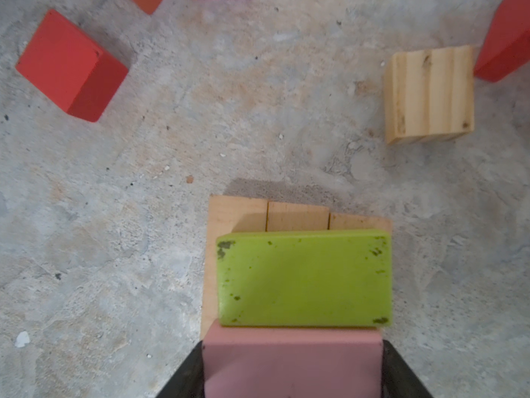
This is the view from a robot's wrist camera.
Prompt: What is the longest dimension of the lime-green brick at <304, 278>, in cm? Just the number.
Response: 6.0

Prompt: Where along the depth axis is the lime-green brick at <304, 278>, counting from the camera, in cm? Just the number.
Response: 8.7

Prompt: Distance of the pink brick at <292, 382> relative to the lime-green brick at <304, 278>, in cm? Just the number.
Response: 3.3

